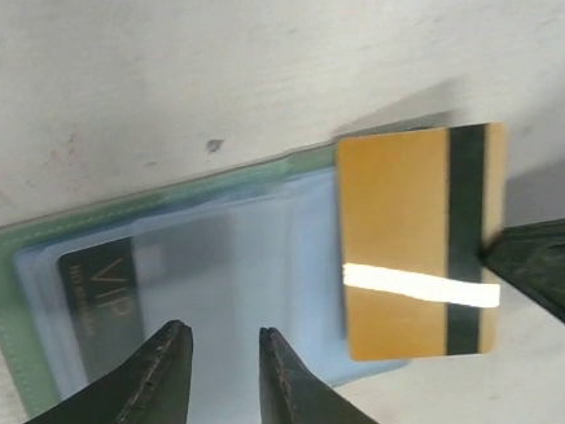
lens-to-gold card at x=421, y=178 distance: 0.187 m
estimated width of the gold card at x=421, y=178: 0.050 m
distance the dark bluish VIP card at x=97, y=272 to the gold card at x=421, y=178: 0.110 m
